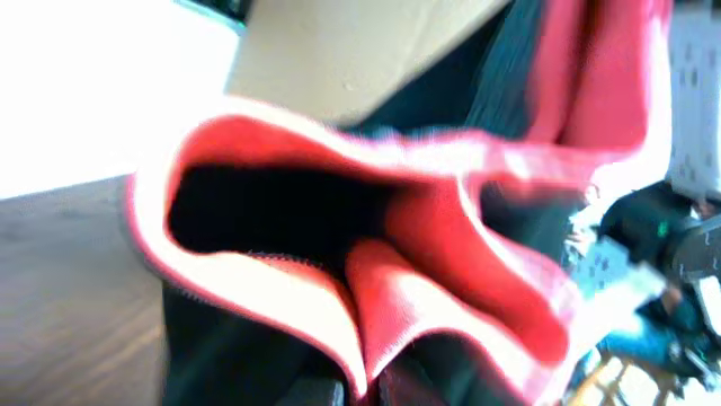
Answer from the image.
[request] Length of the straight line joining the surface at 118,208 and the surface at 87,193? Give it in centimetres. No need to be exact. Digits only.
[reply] 6
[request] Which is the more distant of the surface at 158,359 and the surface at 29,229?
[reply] surface at 29,229
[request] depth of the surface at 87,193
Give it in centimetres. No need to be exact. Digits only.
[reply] 67
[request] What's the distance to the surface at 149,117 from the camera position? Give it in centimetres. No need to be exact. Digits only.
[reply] 79
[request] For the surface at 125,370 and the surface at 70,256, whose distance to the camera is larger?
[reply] surface at 70,256
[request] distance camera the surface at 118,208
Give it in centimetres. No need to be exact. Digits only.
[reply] 68
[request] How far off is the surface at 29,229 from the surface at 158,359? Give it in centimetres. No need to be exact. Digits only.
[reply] 30
